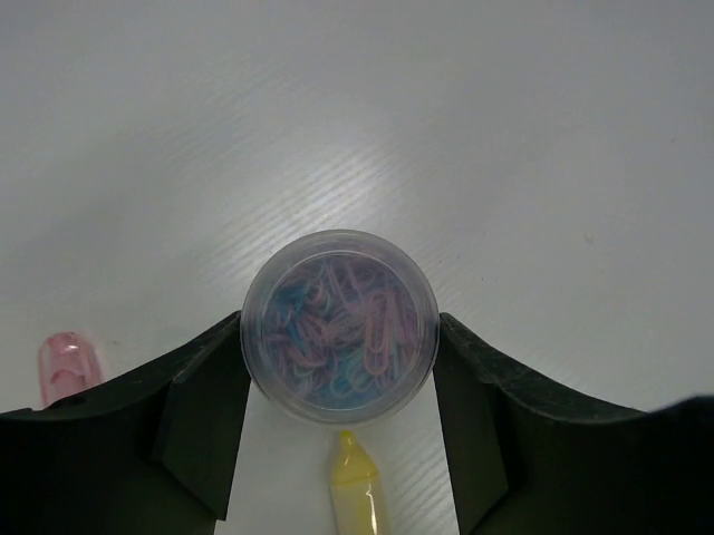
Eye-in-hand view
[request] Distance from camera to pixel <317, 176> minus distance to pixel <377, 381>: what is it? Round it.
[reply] 3 in
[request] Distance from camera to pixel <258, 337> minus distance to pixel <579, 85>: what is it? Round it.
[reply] -4 in
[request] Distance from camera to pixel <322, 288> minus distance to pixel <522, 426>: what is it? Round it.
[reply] 3 in
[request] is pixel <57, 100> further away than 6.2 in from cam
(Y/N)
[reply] Y
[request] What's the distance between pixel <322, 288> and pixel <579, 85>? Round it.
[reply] 8 in
